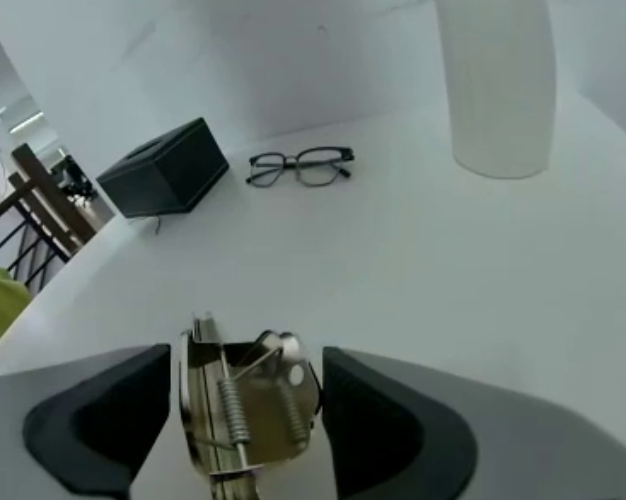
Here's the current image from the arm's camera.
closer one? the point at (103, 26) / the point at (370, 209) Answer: the point at (370, 209)
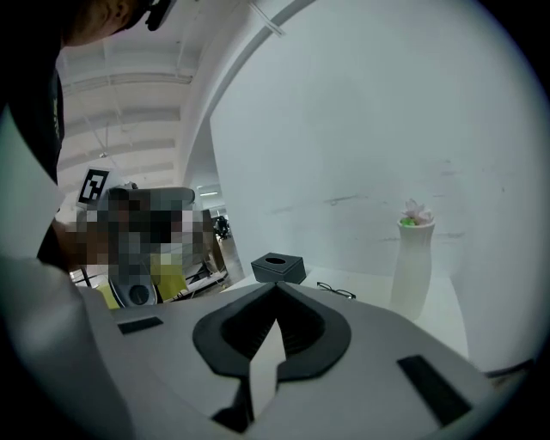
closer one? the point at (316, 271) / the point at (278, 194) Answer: the point at (316, 271)
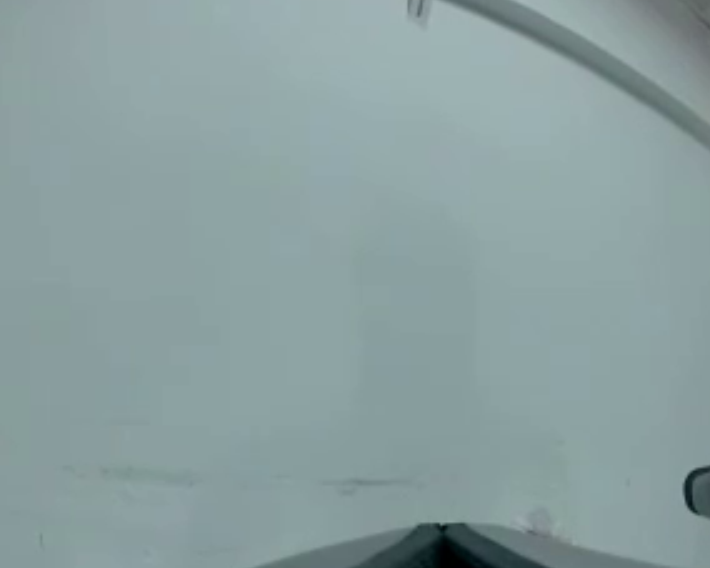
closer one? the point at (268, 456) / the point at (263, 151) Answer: the point at (268, 456)
